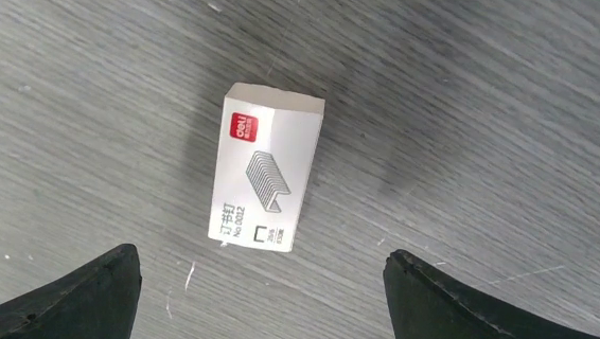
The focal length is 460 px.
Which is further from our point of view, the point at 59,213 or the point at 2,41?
the point at 59,213

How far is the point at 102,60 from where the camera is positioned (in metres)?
0.151

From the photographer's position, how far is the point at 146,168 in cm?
17.0

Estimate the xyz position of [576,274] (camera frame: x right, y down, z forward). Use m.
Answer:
(0.106, 0.041, 0.179)

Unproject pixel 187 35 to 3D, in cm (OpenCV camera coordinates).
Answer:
(-3.6, -4.2, 14.5)

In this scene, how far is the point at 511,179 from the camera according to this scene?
0.162m

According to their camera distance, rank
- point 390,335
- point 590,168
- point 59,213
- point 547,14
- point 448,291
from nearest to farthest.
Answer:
point 448,291 < point 547,14 < point 590,168 < point 59,213 < point 390,335

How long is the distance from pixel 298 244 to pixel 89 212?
8.6cm

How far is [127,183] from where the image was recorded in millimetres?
173

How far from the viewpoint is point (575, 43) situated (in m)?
0.140

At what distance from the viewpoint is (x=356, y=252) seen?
0.181 meters

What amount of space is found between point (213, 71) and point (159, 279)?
0.321 feet

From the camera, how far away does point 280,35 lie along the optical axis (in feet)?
0.472

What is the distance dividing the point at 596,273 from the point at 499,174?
61 millimetres

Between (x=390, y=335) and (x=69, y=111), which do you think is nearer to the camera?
(x=69, y=111)

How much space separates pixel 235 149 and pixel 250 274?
0.069 m

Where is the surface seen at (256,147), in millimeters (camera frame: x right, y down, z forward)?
(-14, -7, 142)

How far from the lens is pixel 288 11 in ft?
0.460

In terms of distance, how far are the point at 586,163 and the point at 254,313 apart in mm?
139

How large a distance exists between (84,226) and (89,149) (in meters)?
0.037

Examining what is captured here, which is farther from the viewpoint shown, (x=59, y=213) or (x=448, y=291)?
(x=59, y=213)

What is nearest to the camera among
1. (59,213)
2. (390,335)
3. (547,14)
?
(547,14)

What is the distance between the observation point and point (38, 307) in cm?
8.6
